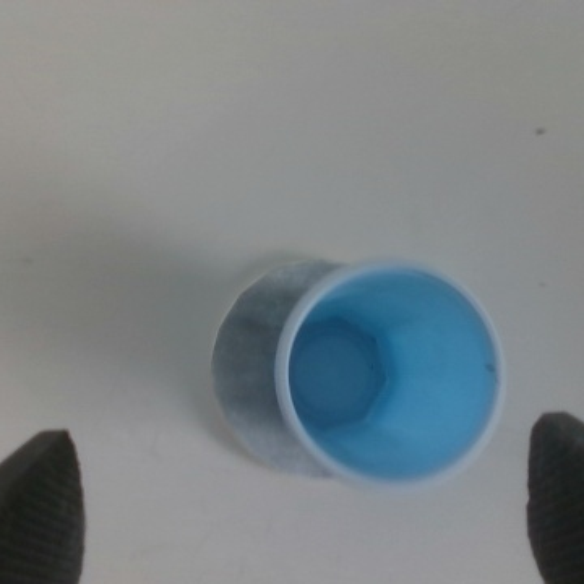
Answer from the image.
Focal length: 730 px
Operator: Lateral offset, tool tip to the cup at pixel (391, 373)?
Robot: right 37 millimetres
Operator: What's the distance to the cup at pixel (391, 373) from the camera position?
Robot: 284 millimetres
